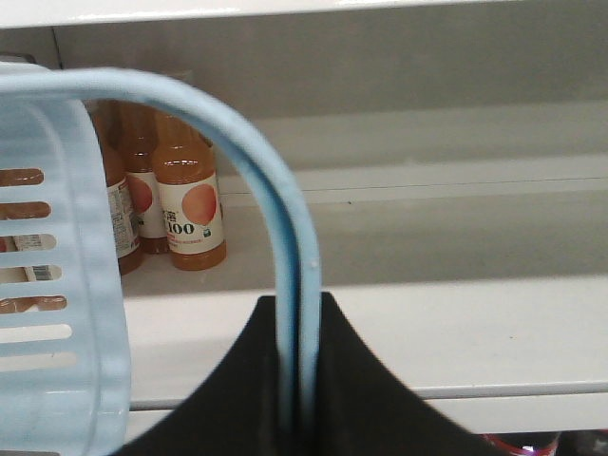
Please tell me the depth of the basket at (x=57, y=314) as seen from the camera. Answer in inches.
9.5
Can you tell how far point (x=604, y=248) is from the camera? Answer in inches.
20.5
Does point (x=215, y=67) sit beyond the 60 in mark from the camera? (yes/no)
no
Camera-to-point (x=485, y=389) range? Answer in inches.
13.8
The basket at (x=57, y=314) from point (x=485, y=389), distance? Answer in inches.
11.7
What's the distance from my viewpoint to point (x=469, y=332)? Answer in inches.
15.8
